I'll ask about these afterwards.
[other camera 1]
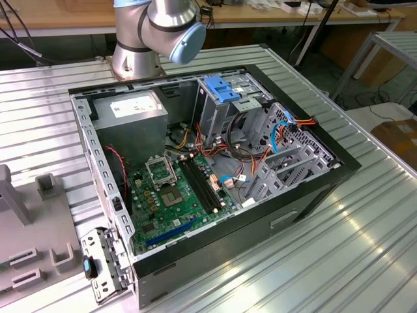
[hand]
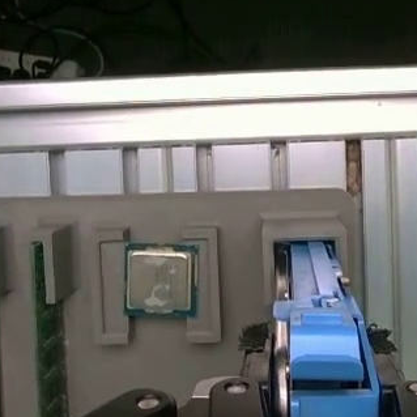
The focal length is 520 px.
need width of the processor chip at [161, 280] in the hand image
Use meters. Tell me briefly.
Close to 0.037 m.
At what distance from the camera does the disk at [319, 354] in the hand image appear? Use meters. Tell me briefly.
Roughly 0.123 m from the viewpoint.
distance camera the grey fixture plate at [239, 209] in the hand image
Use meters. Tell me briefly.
Close to 0.271 m.
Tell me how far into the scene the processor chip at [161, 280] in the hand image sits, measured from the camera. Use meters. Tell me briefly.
Maybe 0.259 m.
